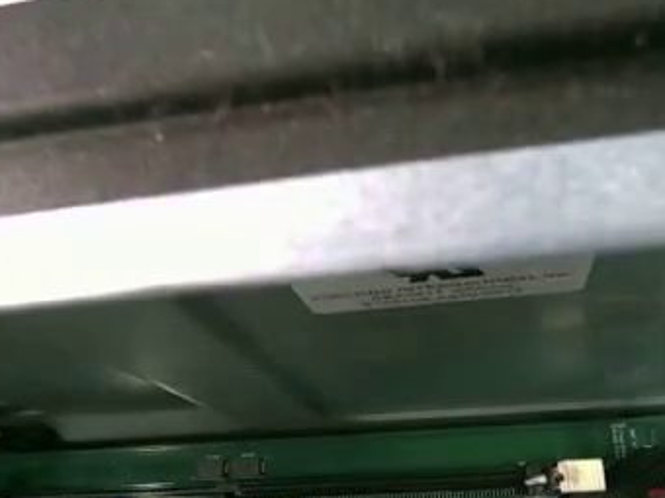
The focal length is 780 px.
Operator: Is the camera closer to the point at (448, 229) than to the point at (335, 457)?
Robot: yep
Operator: From where the camera stands, is the point at (605, 391) or the point at (294, 479) closer?
Robot: the point at (605, 391)
Operator: For the log: distance between the point at (294, 479) and the point at (335, 457)?
Robot: 0.011 m
Operator: the point at (276, 131) vs the point at (182, 467), which is further away
Robot: the point at (182, 467)
Operator: The point at (619, 122) is how far from the camera?
Robot: 0.039 m
Operator: Not the pixel distance, the real one: how far is the point at (448, 229) from the point at (619, 122)?
Robot: 0.010 m
Operator: Distance from the point at (276, 131) to the point at (605, 391)?
Robot: 0.130 m
